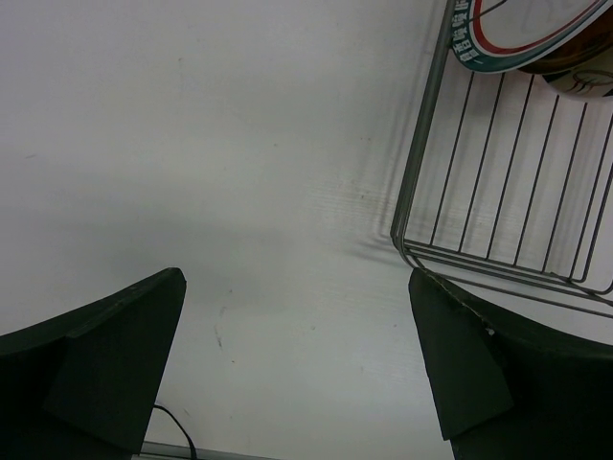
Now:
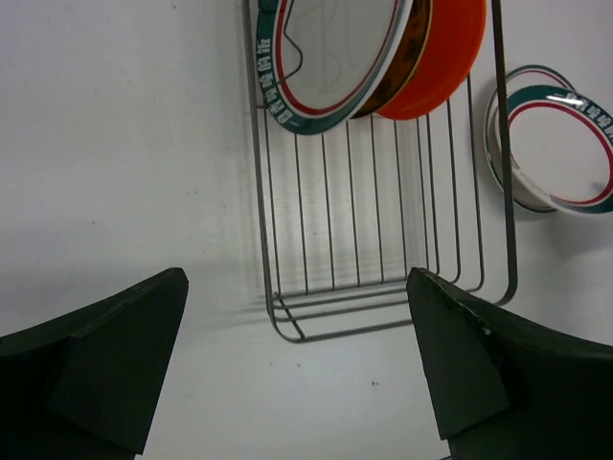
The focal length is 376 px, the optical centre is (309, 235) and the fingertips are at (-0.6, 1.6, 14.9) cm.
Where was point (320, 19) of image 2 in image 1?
out of view
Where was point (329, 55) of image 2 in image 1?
out of view
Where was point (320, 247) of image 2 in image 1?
[457, 212]
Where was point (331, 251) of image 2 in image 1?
[468, 219]
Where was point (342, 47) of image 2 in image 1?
out of view
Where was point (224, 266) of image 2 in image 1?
[358, 199]
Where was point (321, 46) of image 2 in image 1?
out of view
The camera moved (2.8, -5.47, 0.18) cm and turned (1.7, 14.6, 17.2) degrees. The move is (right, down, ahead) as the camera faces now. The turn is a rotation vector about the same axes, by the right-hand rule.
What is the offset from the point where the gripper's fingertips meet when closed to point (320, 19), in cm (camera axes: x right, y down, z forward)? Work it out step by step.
Match in image 1: out of view, so can't triangulate
Depth by eye ≈ 31.0 cm
Right of the camera ≈ 0.9 cm
Down from the camera ≈ -18.0 cm
Offset = (right, down, depth) − fingertips = (0.9, -18.0, 31.0) − (-0.6, 1.6, 14.9) = (1.5, -19.6, 16.1) cm
Would closing now pinch that exact spot? no
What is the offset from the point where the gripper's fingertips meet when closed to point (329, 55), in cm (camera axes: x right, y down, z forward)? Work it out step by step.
Match in image 1: out of view, so can't triangulate
Depth by eye ≈ 30.1 cm
Right of the camera = (x − centre x) × depth / focal length = (329 − 309) × 30.1 / 376 = 1.6 cm
Down from the camera = (y − centre y) × depth / focal length = (55 − 235) × 30.1 / 376 = -14.4 cm
Offset = (right, down, depth) − fingertips = (1.6, -14.4, 30.1) − (-0.6, 1.6, 14.9) = (2.2, -16.0, 15.2) cm
Would closing now pinch that exact spot? no
